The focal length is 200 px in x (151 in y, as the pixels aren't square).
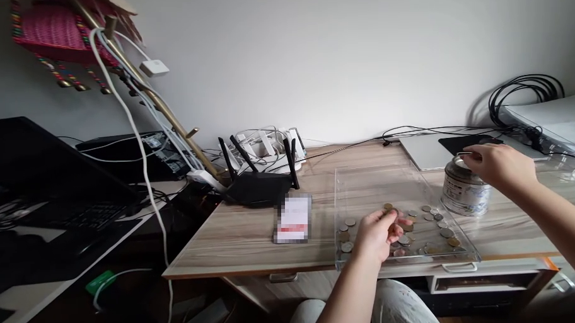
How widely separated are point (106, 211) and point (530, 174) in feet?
3.85

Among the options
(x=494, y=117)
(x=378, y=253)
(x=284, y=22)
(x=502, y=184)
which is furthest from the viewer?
(x=284, y=22)

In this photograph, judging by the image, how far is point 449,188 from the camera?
37.9 cm

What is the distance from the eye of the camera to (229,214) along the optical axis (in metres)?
0.63

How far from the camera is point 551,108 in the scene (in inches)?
18.71

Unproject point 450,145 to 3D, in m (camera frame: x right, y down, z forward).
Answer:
(0.568, -0.067, 0.588)

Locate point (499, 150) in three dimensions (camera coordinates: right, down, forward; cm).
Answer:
(33.6, -1.9, 25.1)

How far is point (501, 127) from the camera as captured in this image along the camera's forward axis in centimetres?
56.2

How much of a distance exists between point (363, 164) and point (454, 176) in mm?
320

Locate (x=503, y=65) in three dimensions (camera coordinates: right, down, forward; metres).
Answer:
(0.889, -0.520, 0.573)

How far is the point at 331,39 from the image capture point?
0.95 meters

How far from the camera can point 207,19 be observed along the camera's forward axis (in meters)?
1.12

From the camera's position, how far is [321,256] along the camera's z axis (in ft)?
1.43

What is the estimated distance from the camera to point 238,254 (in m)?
0.51

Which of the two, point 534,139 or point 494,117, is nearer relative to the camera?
point 534,139

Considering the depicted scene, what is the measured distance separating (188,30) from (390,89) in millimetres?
1263

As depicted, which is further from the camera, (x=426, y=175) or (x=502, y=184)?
(x=426, y=175)

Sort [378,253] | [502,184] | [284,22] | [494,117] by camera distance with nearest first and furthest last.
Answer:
[502,184] → [378,253] → [494,117] → [284,22]

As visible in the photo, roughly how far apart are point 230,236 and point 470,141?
81.5cm

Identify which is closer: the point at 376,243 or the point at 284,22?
the point at 376,243

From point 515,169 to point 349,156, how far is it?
0.51 m

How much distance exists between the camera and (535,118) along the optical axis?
0.47m

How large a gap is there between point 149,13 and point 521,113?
1.98 metres
